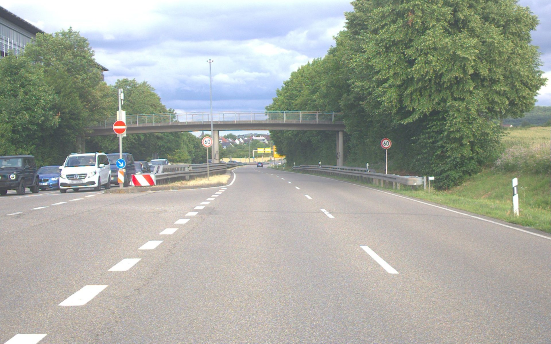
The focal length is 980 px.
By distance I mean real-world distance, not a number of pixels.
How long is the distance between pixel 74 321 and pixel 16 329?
1.92 feet

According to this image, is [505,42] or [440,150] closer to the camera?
[505,42]

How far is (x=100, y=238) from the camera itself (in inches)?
731

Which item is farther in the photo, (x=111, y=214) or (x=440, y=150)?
(x=440, y=150)

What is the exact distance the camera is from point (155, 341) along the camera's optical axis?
8.05 metres

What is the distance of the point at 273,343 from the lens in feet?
26.2

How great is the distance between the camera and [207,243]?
56.5 feet

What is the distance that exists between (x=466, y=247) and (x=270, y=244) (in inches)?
132

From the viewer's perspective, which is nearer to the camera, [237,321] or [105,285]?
[237,321]

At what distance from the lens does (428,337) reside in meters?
8.38

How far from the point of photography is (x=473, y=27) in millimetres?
48854

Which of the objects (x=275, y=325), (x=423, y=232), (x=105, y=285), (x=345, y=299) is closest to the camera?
(x=275, y=325)

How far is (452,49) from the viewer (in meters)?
45.9

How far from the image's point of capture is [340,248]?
16373 millimetres

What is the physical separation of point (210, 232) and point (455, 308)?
10423mm

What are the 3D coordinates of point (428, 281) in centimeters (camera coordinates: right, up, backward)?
(191, -138, -1214)

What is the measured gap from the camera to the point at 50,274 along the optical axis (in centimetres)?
1275

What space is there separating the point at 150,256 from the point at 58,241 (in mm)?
3573

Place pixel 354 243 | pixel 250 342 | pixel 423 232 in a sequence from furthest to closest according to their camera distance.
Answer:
pixel 423 232
pixel 354 243
pixel 250 342

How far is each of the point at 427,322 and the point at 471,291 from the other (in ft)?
7.73

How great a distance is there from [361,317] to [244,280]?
2.96 meters

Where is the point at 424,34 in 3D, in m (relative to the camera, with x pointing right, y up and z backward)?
(7.22, 6.36, -47.01)

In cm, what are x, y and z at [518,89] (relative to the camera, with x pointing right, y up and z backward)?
(1156, 370, -4654)
